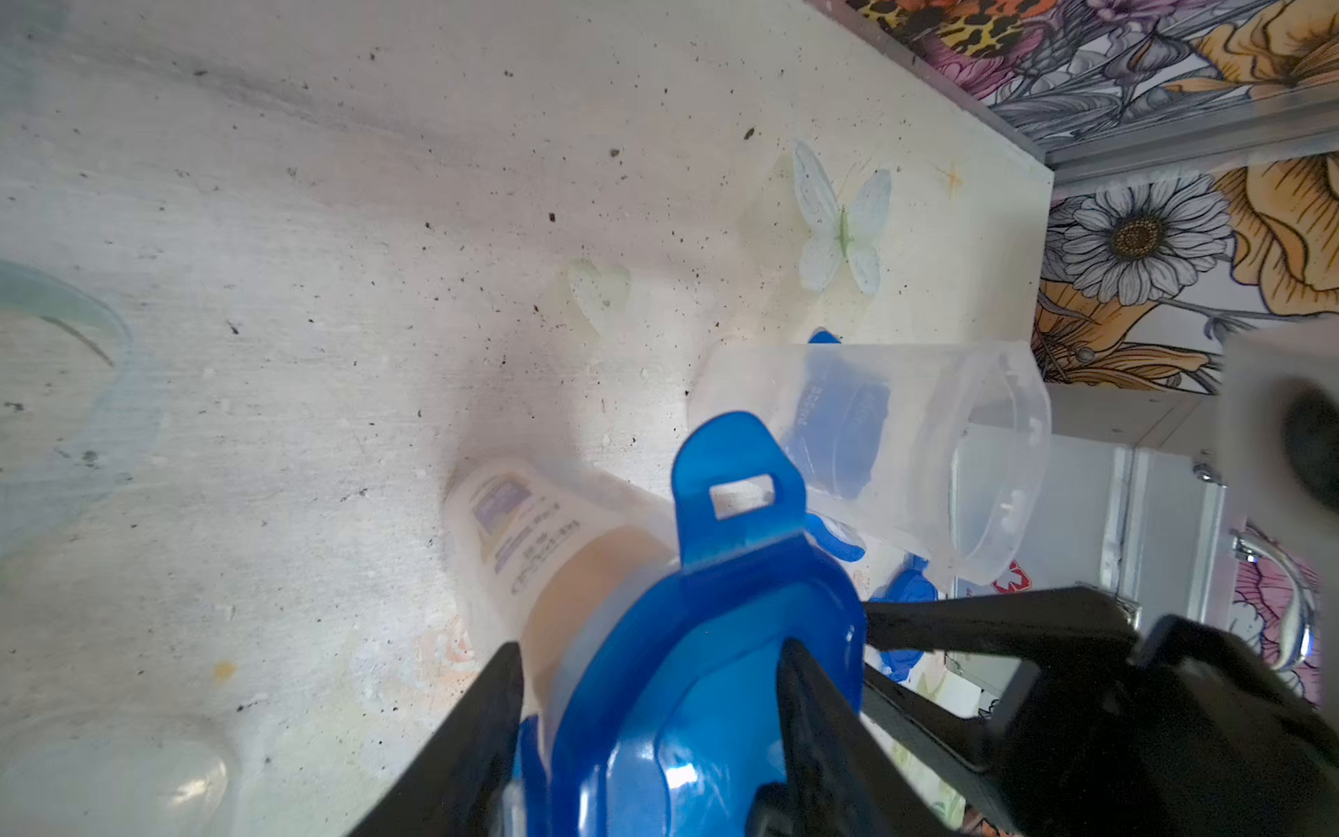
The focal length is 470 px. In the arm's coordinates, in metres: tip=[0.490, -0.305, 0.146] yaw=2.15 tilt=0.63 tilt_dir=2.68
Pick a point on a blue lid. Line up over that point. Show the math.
Blue lid: at (667, 742)
Spot straight below the gripper: (655, 670)
Error right in the image ≈ -0.004 m
Error up in the image ≈ -0.006 m
Image right, in the arm's axes = (cos(yaw), sin(yaw)) = (cos(2.15), sin(2.15)) = (-0.547, 0.837)
Image up, in the arm's axes = (-sin(yaw), cos(yaw)) = (-0.837, -0.547)
Move = error right * image right + error up * image up = -0.004 * (-0.547, 0.837) + (-0.006) * (-0.837, -0.547) = (0.007, 0.000) m
Target = tip + move = (0.490, -0.305) + (0.007, 0.000) = (0.497, -0.305) m
Length of the move = sqrt(0.007^2 + 0.000^2) = 0.007 m
Lined up before moving (within 0.02 m)? 0.007 < 0.02, so yes
